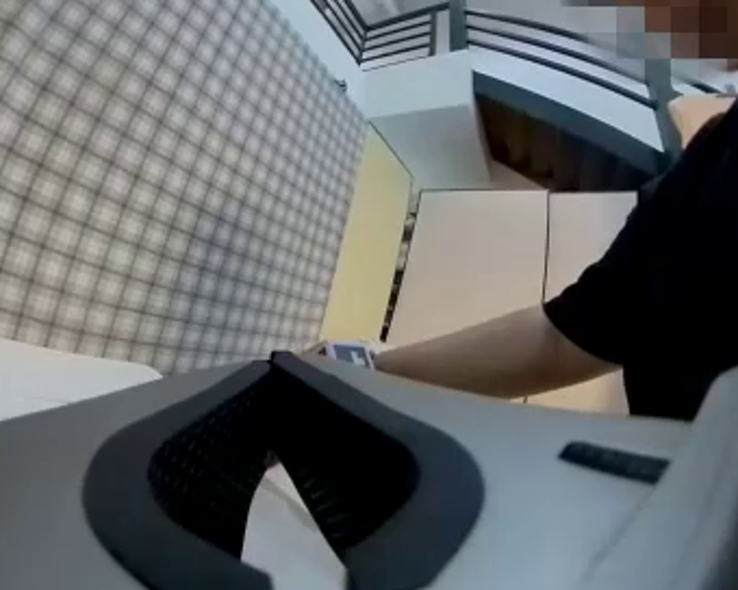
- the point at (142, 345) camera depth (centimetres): 78
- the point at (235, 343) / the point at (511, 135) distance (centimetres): 333
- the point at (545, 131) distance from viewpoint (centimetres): 275
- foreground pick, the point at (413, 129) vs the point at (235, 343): point at (235, 343)
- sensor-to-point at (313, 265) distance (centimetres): 146
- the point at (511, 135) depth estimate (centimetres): 315
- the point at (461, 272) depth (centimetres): 236
